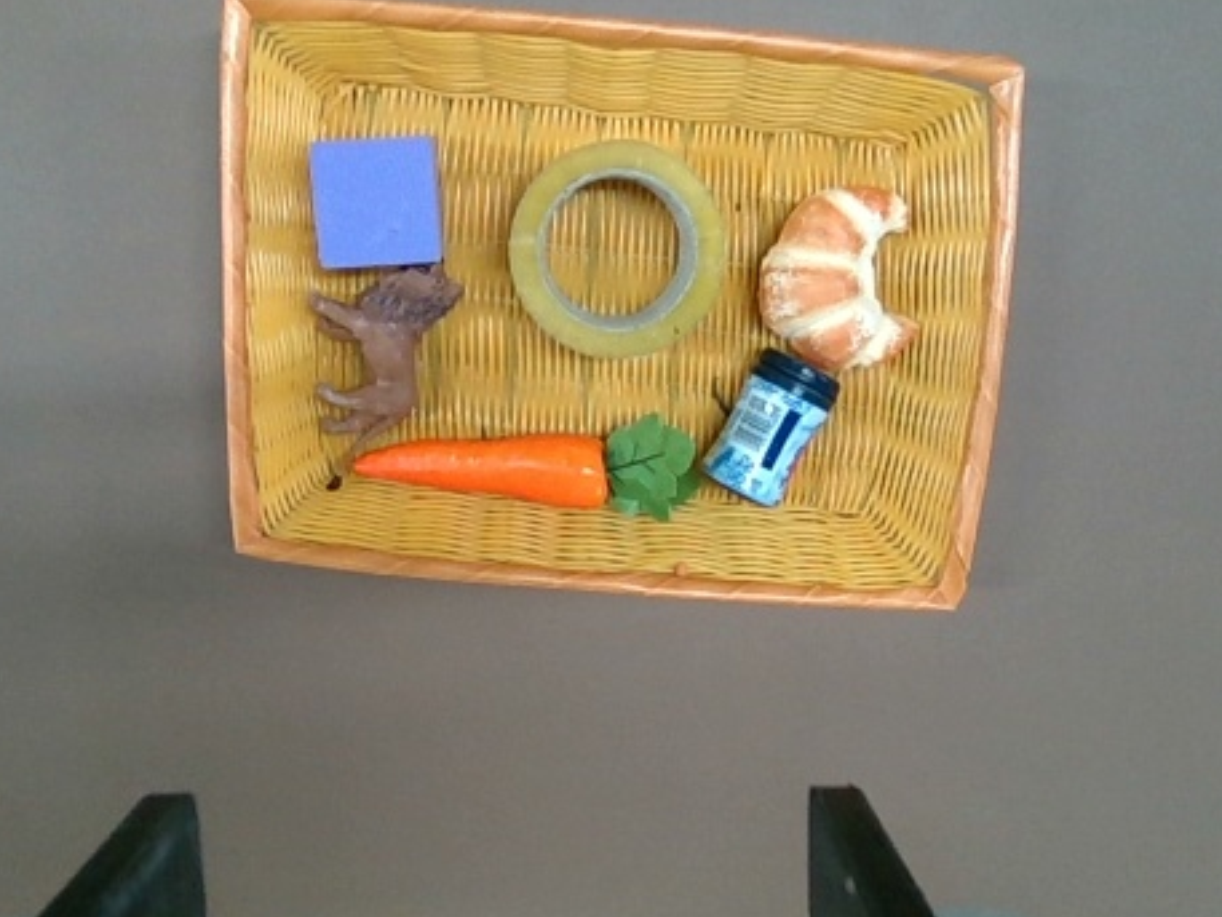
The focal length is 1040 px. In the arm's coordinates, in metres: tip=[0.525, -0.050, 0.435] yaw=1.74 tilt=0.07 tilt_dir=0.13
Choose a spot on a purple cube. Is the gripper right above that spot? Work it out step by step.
Purple cube: at (375, 185)
Going straight down, the gripper lands at: (551, 398)
Gap right in the image: about -0.082 m
Gap up in the image: about 0.114 m
Image right, in the arm's axes = (cos(yaw), sin(yaw)) = (cos(1.74), sin(1.74)) = (-0.168, 0.986)
Image up, in the arm's axes = (-sin(yaw), cos(yaw)) = (-0.986, -0.168)
Move = gap right * image right + gap up * image up = -0.082 * (-0.168, 0.986) + 0.114 * (-0.986, -0.168) = (-0.099, -0.100) m
New position = tip + move = (0.525, -0.050) + (-0.099, -0.100) = (0.426, -0.150) m
Distance to move = sqrt((-0.099)^2 + (-0.100)^2) = 0.141 m
Lined up (within 0.02 m)? 0.141 >= 0.02, so no
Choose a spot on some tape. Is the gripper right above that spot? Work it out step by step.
Tape: at (661, 324)
Going straight down, the gripper lands at: (551, 398)
Gap right in the image: about 0.060 m
Gap up in the image: about 0.043 m
Image right, in the arm's axes = (cos(yaw), sin(yaw)) = (cos(1.74), sin(1.74)) = (-0.168, 0.986)
Image up, in the arm's axes = (-sin(yaw), cos(yaw)) = (-0.986, -0.168)
Move = gap right * image right + gap up * image up = 0.060 * (-0.168, 0.986) + 0.043 * (-0.986, -0.168) = (-0.052, 0.052) m
New position = tip + move = (0.525, -0.050) + (-0.052, 0.052) = (0.473, 0.002) m
Distance to move = sqrt((-0.052)^2 + 0.052^2) = 0.074 m
Lined up (within 0.02 m)? 0.074 >= 0.02, so no
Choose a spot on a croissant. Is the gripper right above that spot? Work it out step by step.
Croissant: at (822, 306)
Going straight down, the gripper lands at: (551, 398)
Gap right in the image: about 0.142 m
Gap up in the image: about 0.052 m
Image right, in the arm's axes = (cos(yaw), sin(yaw)) = (cos(1.74), sin(1.74)) = (-0.168, 0.986)
Image up, in the arm's axes = (-sin(yaw), cos(yaw)) = (-0.986, -0.168)
Move = gap right * image right + gap up * image up = 0.142 * (-0.168, 0.986) + 0.052 * (-0.986, -0.168) = (-0.075, 0.131) m
New position = tip + move = (0.525, -0.050) + (-0.075, 0.131) = (0.450, 0.081) m
Distance to move = sqrt((-0.075)^2 + 0.131^2) = 0.151 m
Lined up (within 0.02 m)? 0.151 >= 0.02, so no
